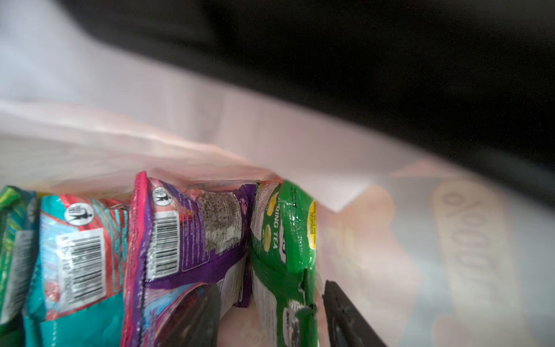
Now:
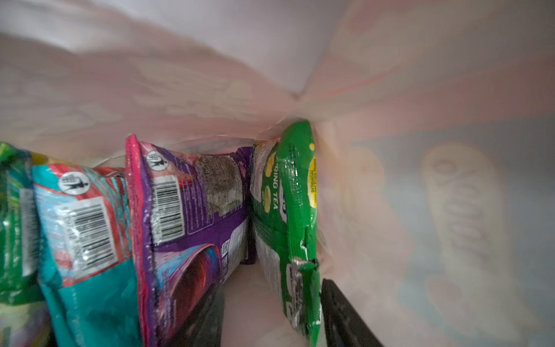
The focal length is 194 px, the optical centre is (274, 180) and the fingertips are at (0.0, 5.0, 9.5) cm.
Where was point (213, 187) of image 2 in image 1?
[212, 223]
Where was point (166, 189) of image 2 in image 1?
[167, 224]
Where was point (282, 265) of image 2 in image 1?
[279, 308]
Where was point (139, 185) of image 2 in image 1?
[141, 218]
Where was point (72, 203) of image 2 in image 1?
[73, 234]
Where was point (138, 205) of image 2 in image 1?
[138, 238]
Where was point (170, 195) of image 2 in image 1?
[170, 230]
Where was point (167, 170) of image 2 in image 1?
[170, 205]
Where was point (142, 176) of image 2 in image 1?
[146, 210]
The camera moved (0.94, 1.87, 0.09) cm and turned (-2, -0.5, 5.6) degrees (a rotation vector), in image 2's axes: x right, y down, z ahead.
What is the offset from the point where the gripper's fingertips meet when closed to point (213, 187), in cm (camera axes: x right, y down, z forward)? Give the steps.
In image 1: (212, 223)
Lens distortion: small, but non-square pixels can throw off triangulation
Estimated depth ≈ 13.1 cm
Right of the camera = (x - centre x) × depth / focal length = (213 - 274) × 13.1 / 194 = -4.1 cm
Down from the camera = (y - centre y) × depth / focal length = (187 - 180) × 13.1 / 194 = 0.5 cm
Offset = (right, down, depth) - fingertips = (-4.1, 0.5, 13.1) - (0.0, 5.0, 9.5) = (-4.1, -4.5, 3.6) cm
Between the fingers? no
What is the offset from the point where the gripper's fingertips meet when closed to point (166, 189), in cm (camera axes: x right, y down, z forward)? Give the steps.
In image 1: (167, 224)
Lens distortion: small, but non-square pixels can throw off triangulation
Estimated depth ≈ 10.6 cm
Right of the camera = (x - centre x) × depth / focal length = (166 - 274) × 10.6 / 194 = -5.9 cm
Down from the camera = (y - centre y) × depth / focal length = (189 - 180) × 10.6 / 194 = 0.5 cm
Offset = (right, down, depth) - fingertips = (-5.9, 0.5, 10.6) - (0.0, 5.0, 9.5) = (-5.9, -4.5, 1.1) cm
Between the fingers? no
